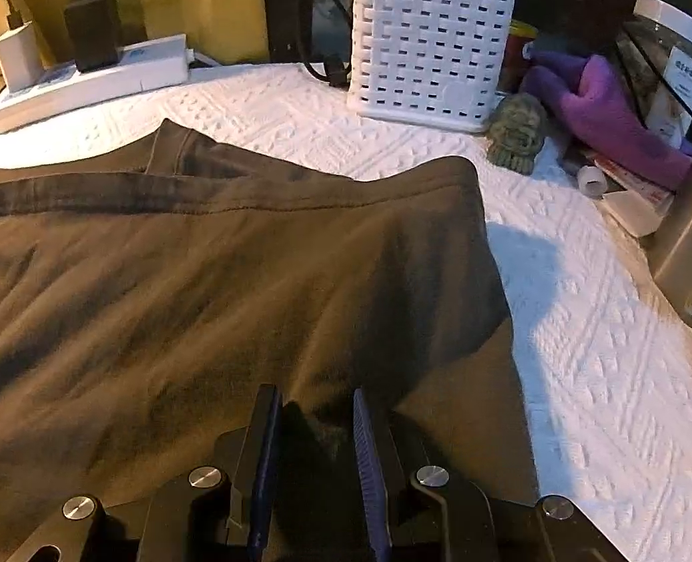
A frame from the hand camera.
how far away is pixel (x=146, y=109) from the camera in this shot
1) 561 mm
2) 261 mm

2) 261 mm

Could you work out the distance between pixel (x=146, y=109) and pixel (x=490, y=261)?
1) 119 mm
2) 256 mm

2) 256 mm

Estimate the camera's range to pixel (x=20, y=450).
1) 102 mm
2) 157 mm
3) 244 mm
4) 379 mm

1) 102 mm

